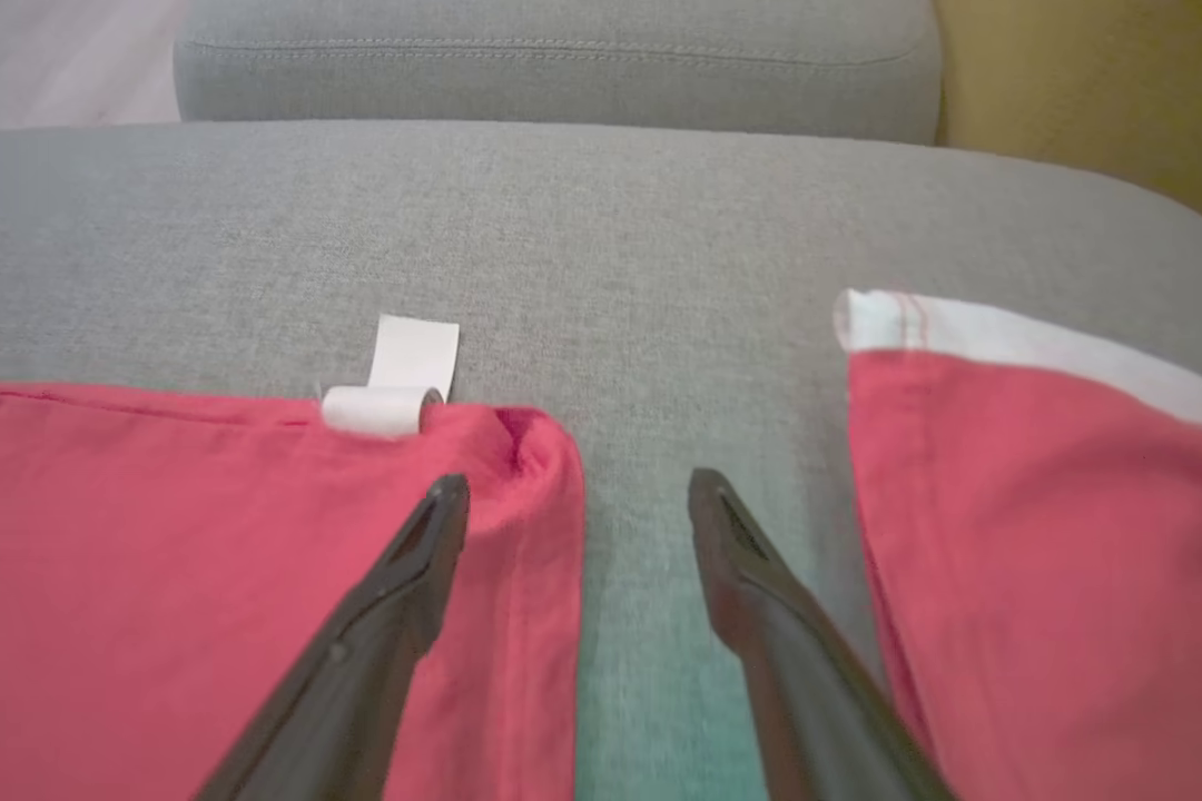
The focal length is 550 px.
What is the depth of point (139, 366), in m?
0.174
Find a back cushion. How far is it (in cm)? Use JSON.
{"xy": [545, 56], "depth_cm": 33.2}
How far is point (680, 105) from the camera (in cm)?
33.4
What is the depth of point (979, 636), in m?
0.097
